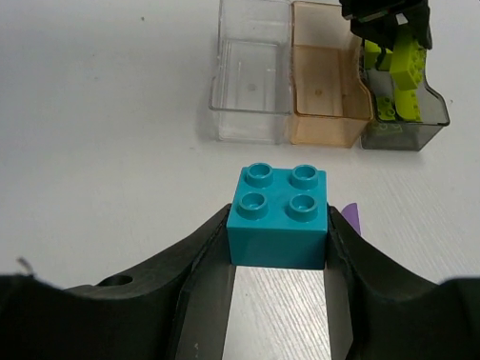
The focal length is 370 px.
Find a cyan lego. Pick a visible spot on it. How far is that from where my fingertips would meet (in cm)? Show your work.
Where the fingertips would meet: pixel (280, 213), depth ~ 14.9 cm
Cyan lego: pixel (278, 216), depth ~ 12.0 cm
Ahead = object depth - fingertip depth = 12.0 - 14.9 = -2.9 cm
Right of the fingertips ~ 0.1 cm
Down from the fingertips ~ -0.2 cm
Straight-line distance = sqrt(ahead**2 + right**2 + down**2) = sqrt((-2.9)**2 + 0.1**2 + (-0.2)**2) = 2.9 cm
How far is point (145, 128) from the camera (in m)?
0.404
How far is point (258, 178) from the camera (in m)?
0.130
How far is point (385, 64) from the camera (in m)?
0.455
